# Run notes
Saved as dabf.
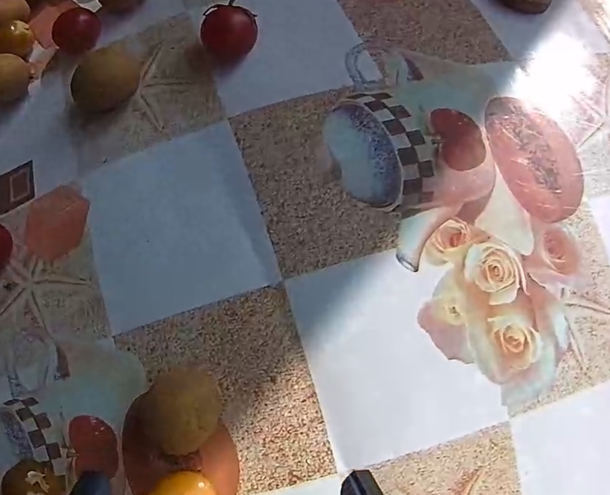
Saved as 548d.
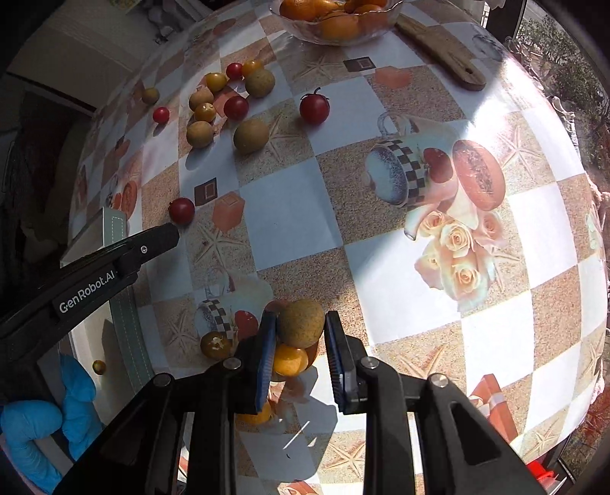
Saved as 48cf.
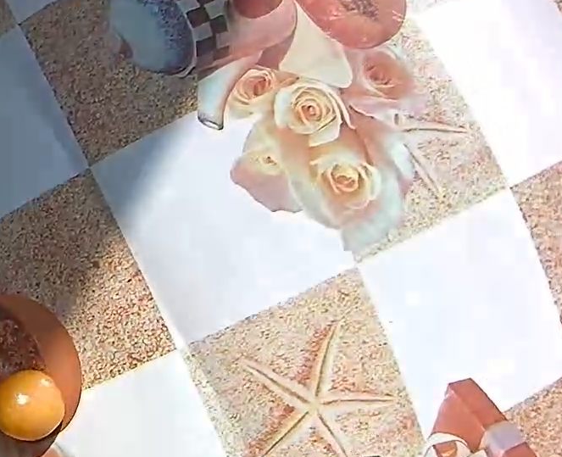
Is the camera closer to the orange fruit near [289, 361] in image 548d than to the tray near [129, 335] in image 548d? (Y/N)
Y.
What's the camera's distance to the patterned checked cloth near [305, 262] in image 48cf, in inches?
Roughly 6.4 inches.
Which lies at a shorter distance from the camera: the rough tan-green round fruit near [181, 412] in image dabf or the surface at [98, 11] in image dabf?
The rough tan-green round fruit near [181, 412] in image dabf.
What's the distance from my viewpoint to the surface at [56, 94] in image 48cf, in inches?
Roughly 6.5 inches.
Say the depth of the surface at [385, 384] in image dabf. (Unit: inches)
Roughly 5.7 inches.
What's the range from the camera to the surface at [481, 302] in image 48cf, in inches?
Roughly 6.5 inches.
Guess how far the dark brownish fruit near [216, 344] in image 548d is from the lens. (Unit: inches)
Roughly 6.0 inches.
